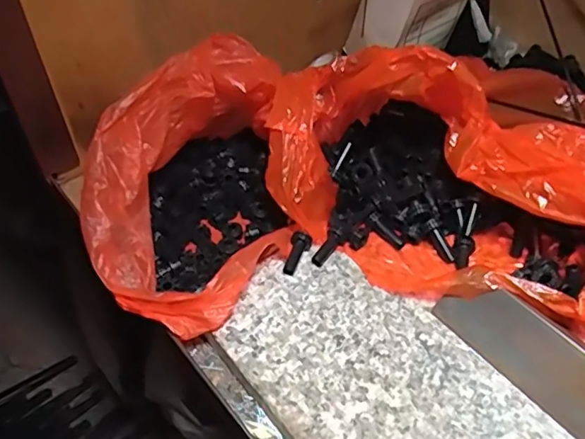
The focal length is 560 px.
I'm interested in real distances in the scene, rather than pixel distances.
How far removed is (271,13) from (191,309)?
0.354 m

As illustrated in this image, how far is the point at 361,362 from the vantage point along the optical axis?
411 mm

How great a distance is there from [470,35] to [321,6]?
210 mm

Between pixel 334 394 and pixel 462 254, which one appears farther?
pixel 462 254

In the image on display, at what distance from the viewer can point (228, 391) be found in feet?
1.378

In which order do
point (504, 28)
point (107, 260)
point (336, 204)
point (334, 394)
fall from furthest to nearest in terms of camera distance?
point (504, 28) > point (336, 204) > point (107, 260) > point (334, 394)

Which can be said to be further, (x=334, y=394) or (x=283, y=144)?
(x=283, y=144)

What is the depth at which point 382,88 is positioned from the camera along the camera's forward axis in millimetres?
454

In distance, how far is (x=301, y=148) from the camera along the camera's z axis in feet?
1.527

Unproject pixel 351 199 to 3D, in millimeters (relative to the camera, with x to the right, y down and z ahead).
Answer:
(52, -18, 496)

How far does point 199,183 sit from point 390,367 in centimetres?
25.2

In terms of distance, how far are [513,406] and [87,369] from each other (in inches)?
41.29

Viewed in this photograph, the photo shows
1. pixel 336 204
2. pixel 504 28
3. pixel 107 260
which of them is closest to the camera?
pixel 107 260

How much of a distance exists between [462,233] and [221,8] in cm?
32.3

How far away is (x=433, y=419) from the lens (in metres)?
0.381

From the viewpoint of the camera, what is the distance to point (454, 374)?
1.325ft

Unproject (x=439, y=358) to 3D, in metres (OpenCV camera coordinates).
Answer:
(0.109, 0.103, 0.413)

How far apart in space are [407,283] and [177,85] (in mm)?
262

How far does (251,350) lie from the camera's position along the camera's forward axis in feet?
1.370

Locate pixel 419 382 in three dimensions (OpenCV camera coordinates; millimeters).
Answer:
(91, 117, 400)

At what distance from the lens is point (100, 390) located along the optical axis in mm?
1170

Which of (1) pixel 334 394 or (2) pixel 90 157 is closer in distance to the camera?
(1) pixel 334 394

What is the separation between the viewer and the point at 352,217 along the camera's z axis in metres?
0.499
